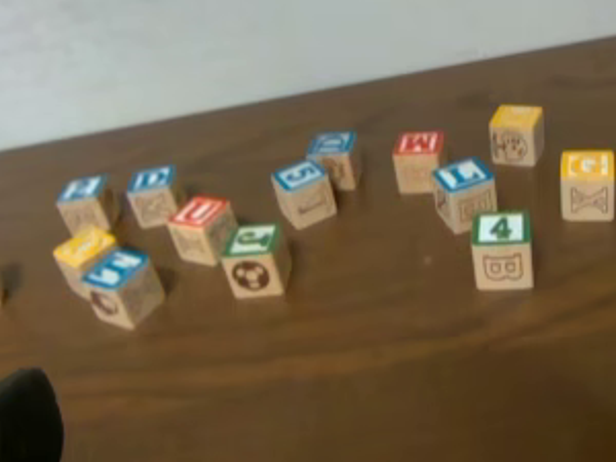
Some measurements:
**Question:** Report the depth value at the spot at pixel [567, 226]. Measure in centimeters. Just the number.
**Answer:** 37.6

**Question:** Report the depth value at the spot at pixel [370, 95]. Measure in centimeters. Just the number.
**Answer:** 58.3

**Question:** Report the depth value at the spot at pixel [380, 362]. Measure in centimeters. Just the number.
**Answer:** 32.9

